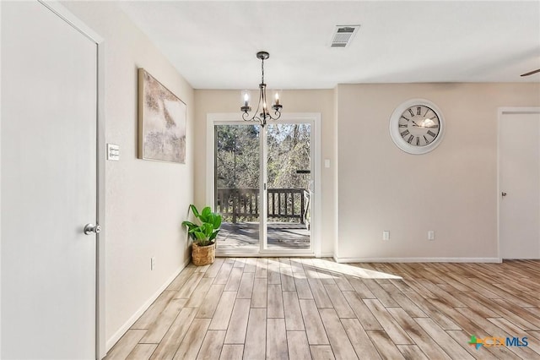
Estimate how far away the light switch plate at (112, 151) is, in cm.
200.8
